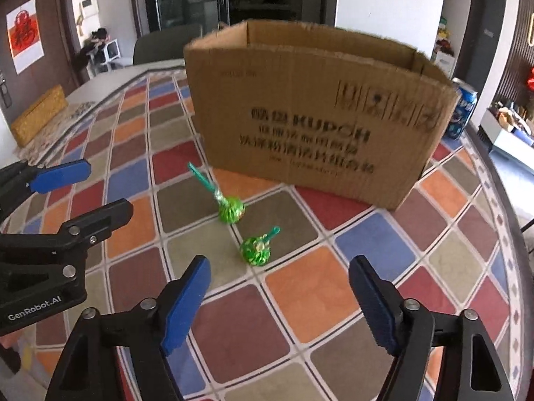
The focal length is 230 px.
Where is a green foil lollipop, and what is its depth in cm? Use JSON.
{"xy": [255, 250], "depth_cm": 17.8}
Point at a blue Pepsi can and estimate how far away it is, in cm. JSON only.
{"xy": [459, 115], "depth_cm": 28.6}
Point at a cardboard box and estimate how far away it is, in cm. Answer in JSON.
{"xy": [332, 110], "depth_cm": 16.3}
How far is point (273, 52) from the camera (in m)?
0.140
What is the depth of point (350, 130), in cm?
17.1
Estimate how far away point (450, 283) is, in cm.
17.1
